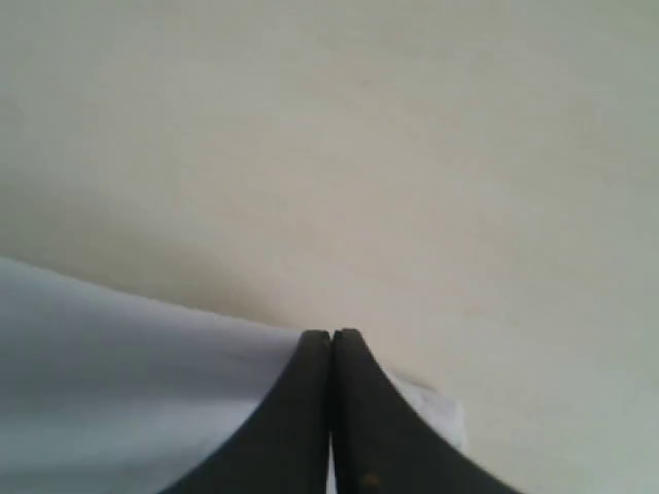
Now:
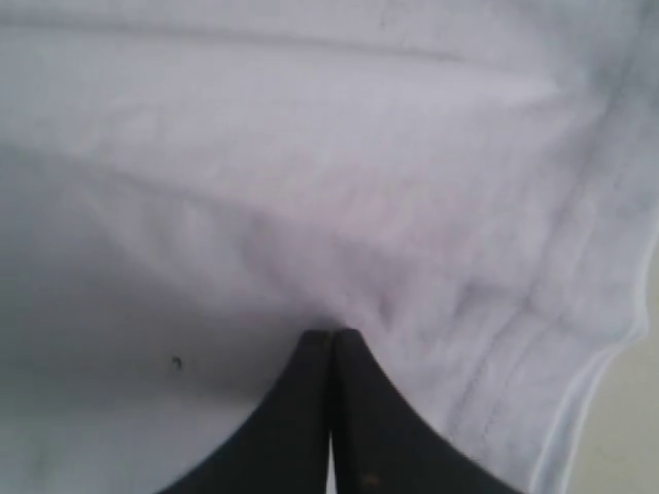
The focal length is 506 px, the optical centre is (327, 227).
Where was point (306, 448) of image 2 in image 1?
on the gripper
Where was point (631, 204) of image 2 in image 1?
out of view
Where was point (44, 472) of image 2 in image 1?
out of view
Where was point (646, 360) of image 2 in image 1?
out of view
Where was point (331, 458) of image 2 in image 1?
on the gripper
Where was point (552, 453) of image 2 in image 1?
out of view
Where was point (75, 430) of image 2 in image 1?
out of view
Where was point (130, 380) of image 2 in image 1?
out of view
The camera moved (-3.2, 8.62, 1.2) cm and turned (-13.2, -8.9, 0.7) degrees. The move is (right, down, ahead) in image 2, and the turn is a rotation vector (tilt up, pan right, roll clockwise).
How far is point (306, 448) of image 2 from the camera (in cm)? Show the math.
In image 1: it moves with the camera, so can't triangulate
Depth by eye ≈ 7.1 cm
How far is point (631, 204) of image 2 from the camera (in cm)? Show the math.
In image 1: out of view, so can't triangulate
Depth by eye ≈ 12.6 cm
